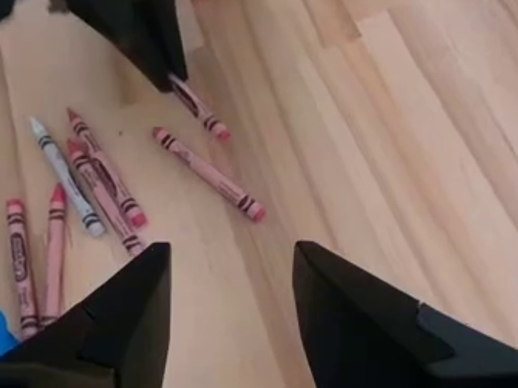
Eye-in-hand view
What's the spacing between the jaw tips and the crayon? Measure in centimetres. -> Looks like 21.2 centimeters.
